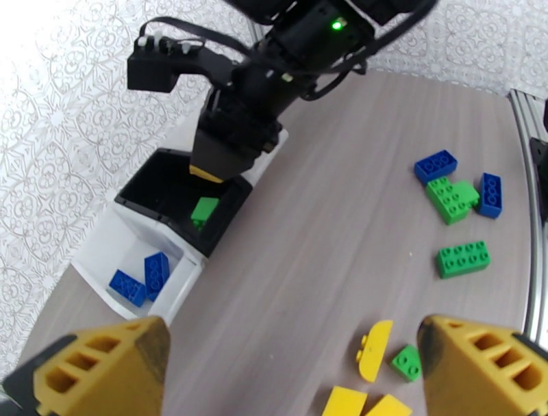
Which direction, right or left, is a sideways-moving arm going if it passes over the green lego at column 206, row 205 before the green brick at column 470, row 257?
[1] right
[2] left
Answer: [1]
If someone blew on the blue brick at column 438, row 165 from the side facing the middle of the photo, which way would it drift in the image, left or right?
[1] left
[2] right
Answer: [2]
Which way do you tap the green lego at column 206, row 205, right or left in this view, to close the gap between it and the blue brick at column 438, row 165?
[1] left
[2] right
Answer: [2]
